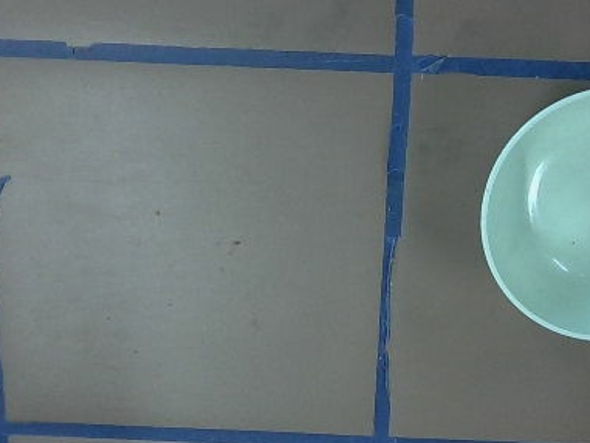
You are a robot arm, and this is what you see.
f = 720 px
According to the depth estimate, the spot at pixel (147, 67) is 42.0cm from the camera.
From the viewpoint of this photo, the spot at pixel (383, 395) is 45.5cm away.
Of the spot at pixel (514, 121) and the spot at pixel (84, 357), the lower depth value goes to the spot at pixel (514, 121).
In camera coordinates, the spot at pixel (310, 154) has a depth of 42.2cm.
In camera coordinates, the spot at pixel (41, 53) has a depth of 42.6cm.
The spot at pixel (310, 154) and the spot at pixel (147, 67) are 10.4cm apart.
